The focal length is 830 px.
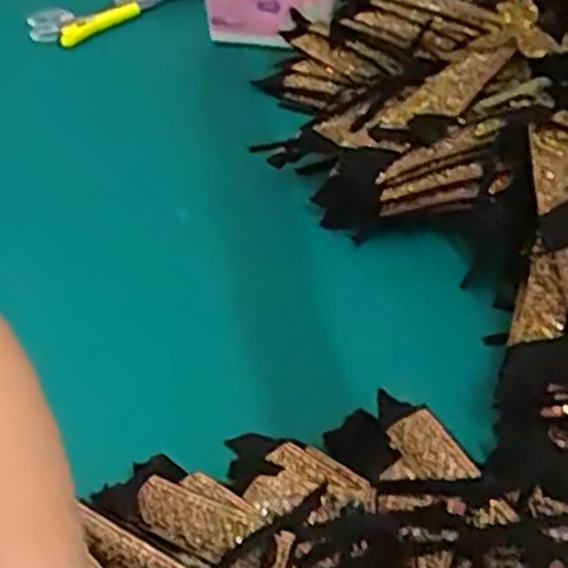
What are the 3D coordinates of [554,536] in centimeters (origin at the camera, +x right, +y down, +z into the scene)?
(13.0, 12.2, 40.9)

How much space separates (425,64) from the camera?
74.6cm

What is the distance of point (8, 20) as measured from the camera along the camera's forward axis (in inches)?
38.34

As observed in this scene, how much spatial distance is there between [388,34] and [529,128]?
0.207 metres

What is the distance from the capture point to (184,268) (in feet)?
2.346

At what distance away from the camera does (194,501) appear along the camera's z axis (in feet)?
1.502

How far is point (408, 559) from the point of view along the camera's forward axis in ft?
1.357

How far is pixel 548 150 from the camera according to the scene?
0.617 m

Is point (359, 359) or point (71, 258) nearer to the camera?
point (359, 359)

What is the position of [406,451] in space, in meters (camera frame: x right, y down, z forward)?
(0.072, 0.100, 0.499)

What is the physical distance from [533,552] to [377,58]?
518 millimetres

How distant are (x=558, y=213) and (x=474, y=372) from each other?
125 millimetres

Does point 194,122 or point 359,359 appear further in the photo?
point 194,122

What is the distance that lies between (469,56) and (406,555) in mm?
456

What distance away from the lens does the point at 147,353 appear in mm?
680

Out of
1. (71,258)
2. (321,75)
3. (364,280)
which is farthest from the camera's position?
(321,75)

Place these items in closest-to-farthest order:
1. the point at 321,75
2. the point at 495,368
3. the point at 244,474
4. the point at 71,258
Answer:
the point at 244,474
the point at 495,368
the point at 71,258
the point at 321,75

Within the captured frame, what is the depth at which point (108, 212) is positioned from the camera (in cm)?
76.6

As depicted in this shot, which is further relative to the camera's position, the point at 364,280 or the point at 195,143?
the point at 195,143

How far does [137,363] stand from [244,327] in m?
0.093

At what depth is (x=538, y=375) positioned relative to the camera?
0.556m

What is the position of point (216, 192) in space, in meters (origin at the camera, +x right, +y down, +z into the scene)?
(-0.062, -0.084, 0.753)

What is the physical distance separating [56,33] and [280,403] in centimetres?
56.9
